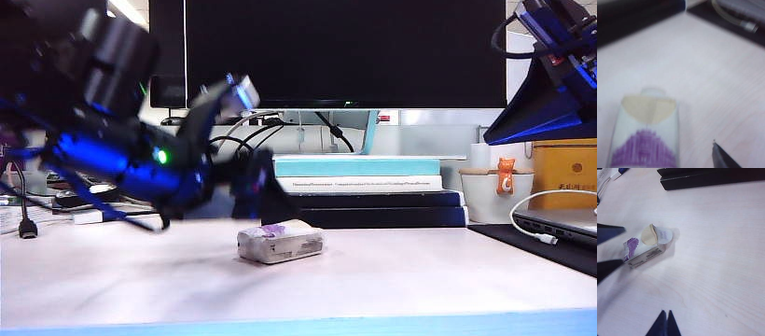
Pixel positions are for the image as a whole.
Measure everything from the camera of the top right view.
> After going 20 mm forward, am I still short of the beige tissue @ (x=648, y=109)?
Yes.
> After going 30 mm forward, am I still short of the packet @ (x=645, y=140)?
No.
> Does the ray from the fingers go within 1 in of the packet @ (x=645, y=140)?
Yes.
